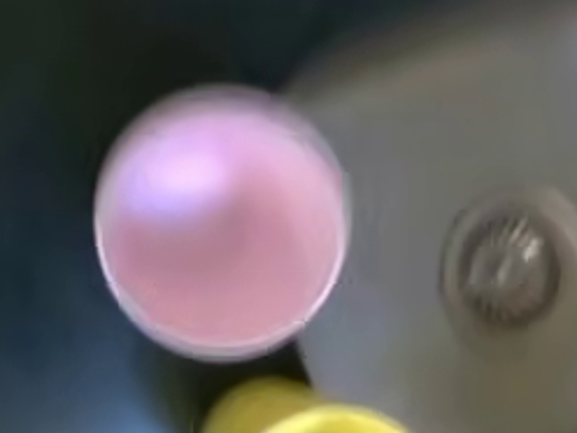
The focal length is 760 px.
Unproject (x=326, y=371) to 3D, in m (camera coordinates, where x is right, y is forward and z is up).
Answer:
(0.015, 0.324, -0.065)

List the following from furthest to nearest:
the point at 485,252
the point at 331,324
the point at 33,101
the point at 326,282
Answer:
the point at 485,252
the point at 331,324
the point at 33,101
the point at 326,282

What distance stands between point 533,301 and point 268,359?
0.424 feet

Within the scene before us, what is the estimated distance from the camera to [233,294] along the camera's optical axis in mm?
242

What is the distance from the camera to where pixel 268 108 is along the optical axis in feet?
1.039

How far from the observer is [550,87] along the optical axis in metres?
0.363

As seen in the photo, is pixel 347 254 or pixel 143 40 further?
pixel 347 254

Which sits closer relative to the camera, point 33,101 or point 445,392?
point 33,101

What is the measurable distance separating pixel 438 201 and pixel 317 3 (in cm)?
10.2

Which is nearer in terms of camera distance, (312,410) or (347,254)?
(312,410)

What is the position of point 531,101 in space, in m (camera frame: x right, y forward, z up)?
(0.111, 0.359, 0.054)

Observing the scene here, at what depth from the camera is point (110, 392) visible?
0.295 metres

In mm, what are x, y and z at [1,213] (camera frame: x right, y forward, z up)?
(-111, 281, 1)

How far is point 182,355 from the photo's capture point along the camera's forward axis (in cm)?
30.5

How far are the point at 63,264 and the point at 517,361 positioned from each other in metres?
0.207

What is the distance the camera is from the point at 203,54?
308mm

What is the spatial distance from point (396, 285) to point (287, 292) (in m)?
0.107

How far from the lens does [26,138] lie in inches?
11.18

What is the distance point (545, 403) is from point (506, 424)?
2.2 centimetres

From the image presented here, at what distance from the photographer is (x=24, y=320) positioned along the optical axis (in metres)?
0.284

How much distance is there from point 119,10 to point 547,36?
7.89 inches

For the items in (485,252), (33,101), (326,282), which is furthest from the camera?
(485,252)

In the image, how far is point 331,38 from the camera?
0.326 m
